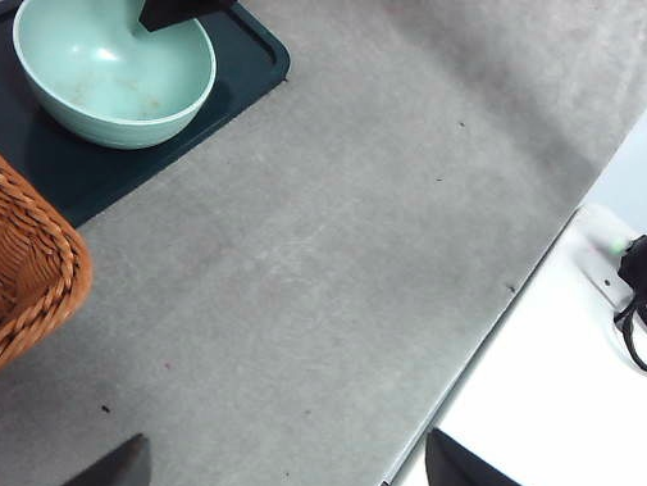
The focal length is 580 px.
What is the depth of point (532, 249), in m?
0.49
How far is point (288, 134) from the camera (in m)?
0.46
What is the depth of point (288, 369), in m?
0.38
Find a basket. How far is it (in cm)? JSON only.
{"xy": [0, 266], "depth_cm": 32.8}
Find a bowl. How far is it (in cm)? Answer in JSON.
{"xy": [124, 86], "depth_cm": 41.8}
